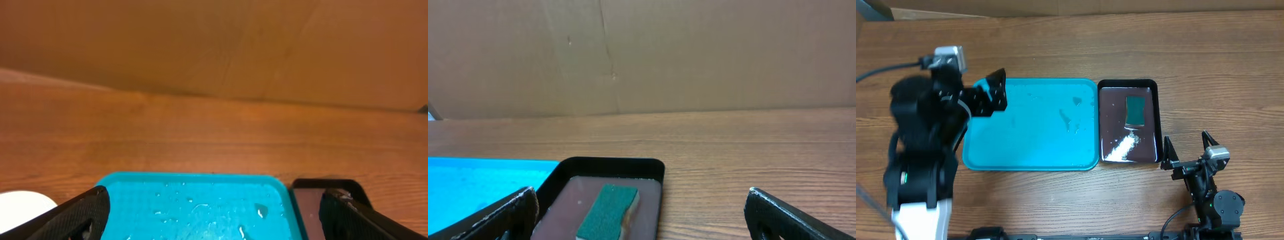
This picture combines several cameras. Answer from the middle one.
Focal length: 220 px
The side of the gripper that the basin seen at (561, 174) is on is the left.
